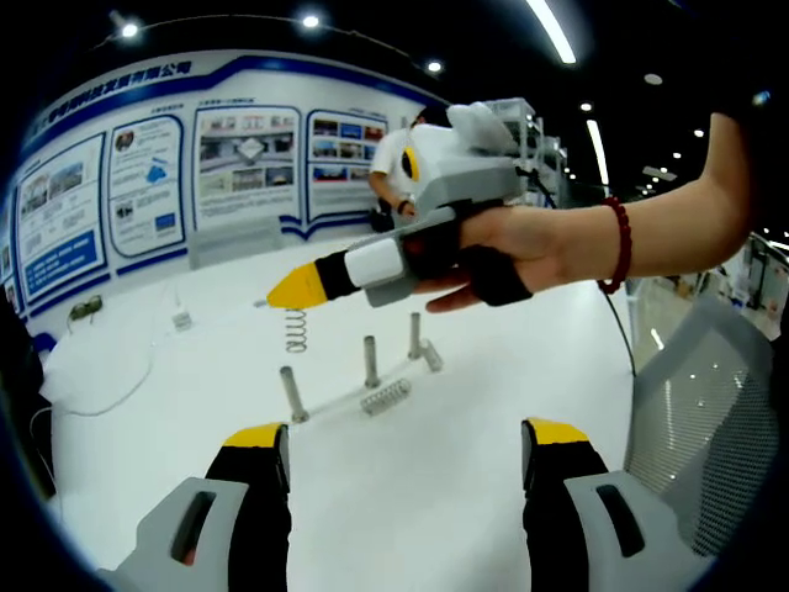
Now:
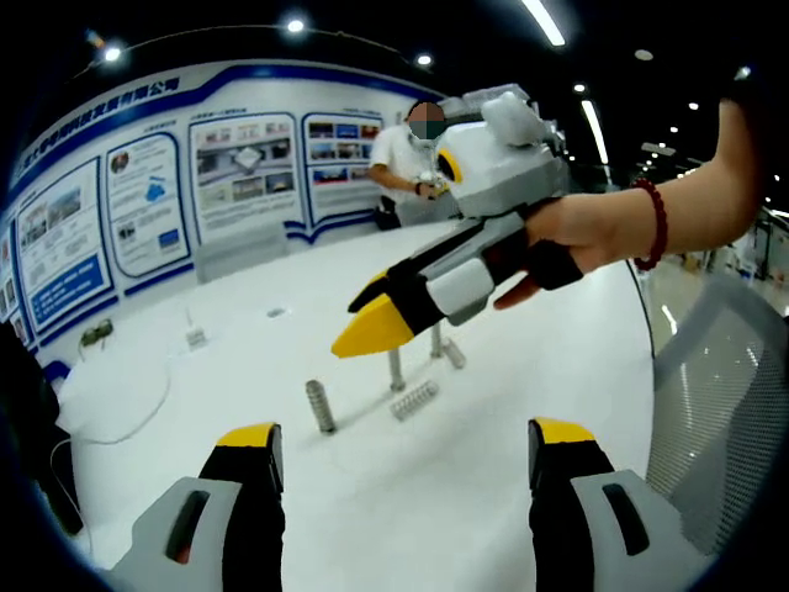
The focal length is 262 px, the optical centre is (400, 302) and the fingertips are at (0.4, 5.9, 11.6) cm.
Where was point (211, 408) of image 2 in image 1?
[191, 391]
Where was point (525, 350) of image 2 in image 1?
[505, 359]
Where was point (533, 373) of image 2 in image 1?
[511, 380]
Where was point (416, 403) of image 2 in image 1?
[387, 400]
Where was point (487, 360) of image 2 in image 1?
[465, 365]
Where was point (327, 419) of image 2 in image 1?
[298, 407]
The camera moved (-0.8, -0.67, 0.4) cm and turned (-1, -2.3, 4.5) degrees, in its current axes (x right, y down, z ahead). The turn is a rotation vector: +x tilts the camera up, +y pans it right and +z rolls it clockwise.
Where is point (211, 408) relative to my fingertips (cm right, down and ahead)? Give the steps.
In image 1: (191, 391)
Lens distortion: too large to triangulate
Depth ≈ 23.5 cm
Right of the camera ≈ -22.7 cm
Down from the camera ≈ 12.8 cm
From the fingertips = (right, down, depth) − fingertips = (-22.7, 12.8, 23.5) − (0.4, 5.9, 11.6) = (-23.1, 6.9, 11.9) cm
Between the fingers? no
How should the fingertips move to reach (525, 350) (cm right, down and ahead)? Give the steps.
In image 1: (505, 359)
Lens distortion: small
With the camera's turn undone = (505, 359) rotated by (1, 2.3, -4.5) degrees = (521, 346)
Shift in x = 521 − 525 = -4 px, too small to triangulate
Depth ≈ 30.3 cm
Right of the camera ≈ 16.0 cm
Down from the camera ≈ 6.2 cm
From the fingertips = (right, down, depth) − fingertips = (16.0, 6.2, 30.3) − (0.4, 5.9, 11.6) = (15.6, 0.3, 18.7) cm
Between the fingers? no
